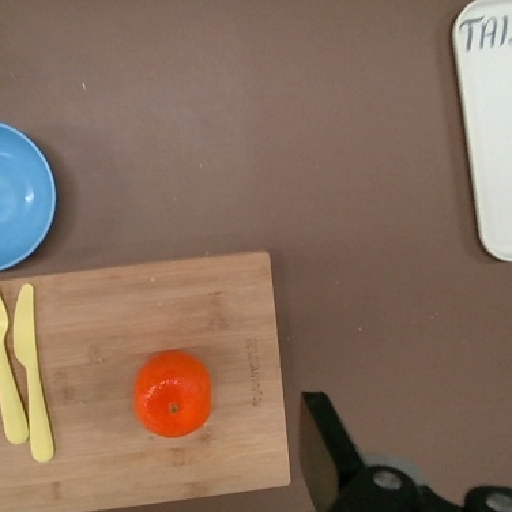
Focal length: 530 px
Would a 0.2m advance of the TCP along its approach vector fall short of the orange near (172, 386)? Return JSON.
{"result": true}
